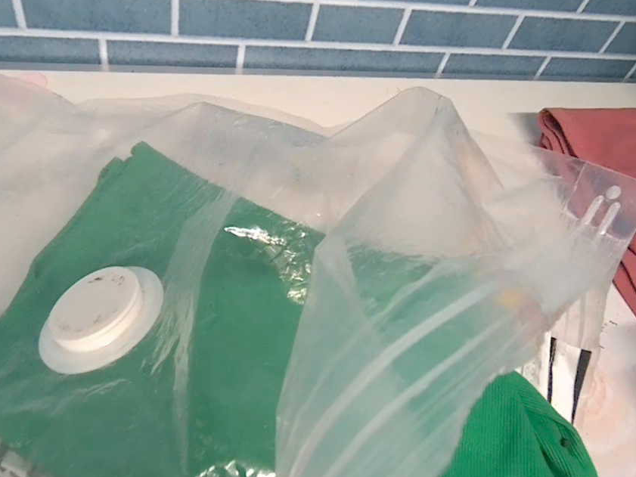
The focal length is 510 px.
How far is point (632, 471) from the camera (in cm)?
29.5
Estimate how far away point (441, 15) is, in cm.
48.4
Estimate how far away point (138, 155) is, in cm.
33.0
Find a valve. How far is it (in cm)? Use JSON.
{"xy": [102, 317], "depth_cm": 24.0}
